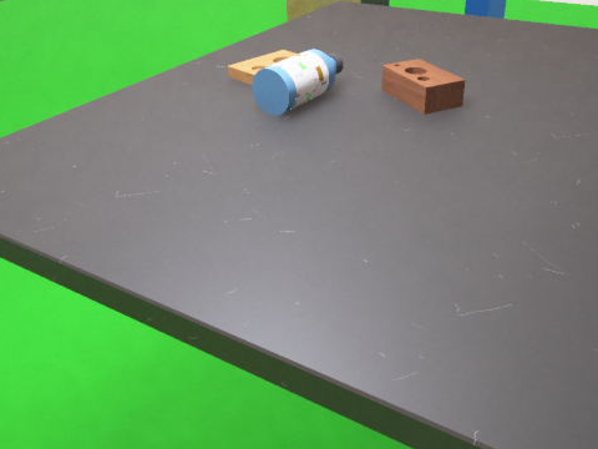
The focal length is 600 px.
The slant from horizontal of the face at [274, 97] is 90 deg.
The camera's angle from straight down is 57 deg.
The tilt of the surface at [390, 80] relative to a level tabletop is 90 deg.
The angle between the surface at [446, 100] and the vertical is 0 deg.
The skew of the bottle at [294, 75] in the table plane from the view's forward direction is 38 deg.
